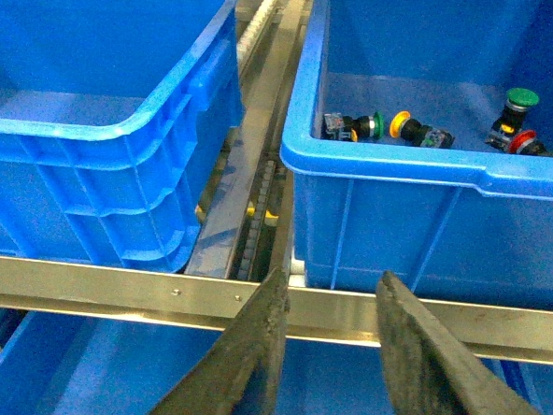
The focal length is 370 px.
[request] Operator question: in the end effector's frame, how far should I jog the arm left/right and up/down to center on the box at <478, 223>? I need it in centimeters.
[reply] Shift 11.2 cm to the right and 7.2 cm down.
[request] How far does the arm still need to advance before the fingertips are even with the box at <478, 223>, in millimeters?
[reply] 129 mm ahead.
